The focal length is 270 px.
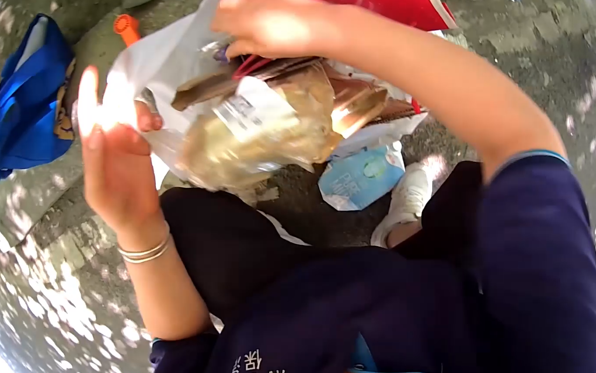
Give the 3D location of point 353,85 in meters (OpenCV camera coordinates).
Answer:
(0.059, -0.113, 0.282)

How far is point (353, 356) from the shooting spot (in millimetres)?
187

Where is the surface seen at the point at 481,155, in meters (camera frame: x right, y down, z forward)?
(0.146, -0.027, 0.181)

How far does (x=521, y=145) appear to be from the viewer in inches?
6.58

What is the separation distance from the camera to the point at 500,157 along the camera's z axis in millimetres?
174

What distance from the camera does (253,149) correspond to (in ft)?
0.510

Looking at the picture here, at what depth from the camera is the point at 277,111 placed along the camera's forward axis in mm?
160

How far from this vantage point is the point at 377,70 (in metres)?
0.209

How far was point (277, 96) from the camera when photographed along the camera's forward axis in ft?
0.550

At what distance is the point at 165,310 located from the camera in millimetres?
263

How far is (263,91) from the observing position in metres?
0.173
